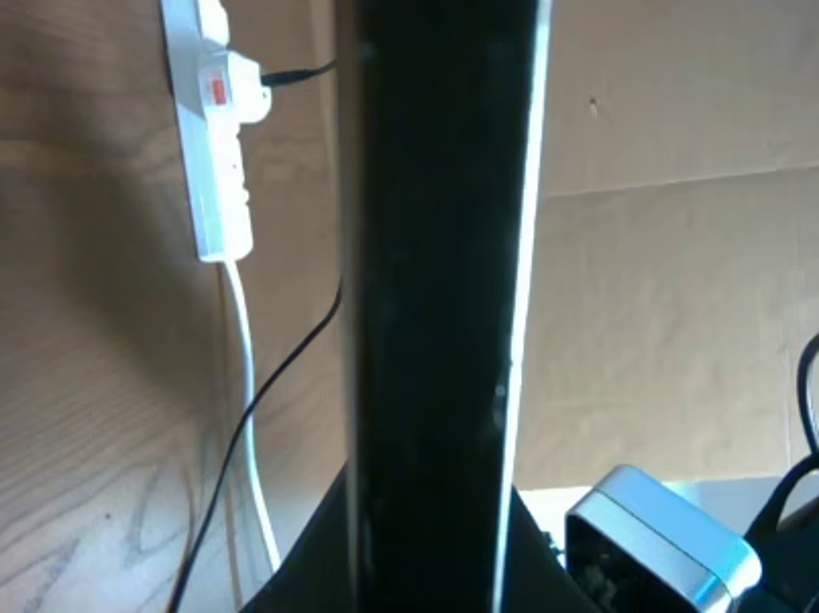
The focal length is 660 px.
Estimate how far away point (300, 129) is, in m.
0.82
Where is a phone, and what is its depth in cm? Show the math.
Location: (439, 229)
Endpoints: (345, 246), (532, 246)
Size in the image = 532 - 345 = 187 px
Real size ≈ 1.4 cm
Depth = focal length × real size / size in the image = 660 × 1.4 / 187 = 4.9 cm
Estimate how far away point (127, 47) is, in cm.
43.6
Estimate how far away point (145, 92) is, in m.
0.46
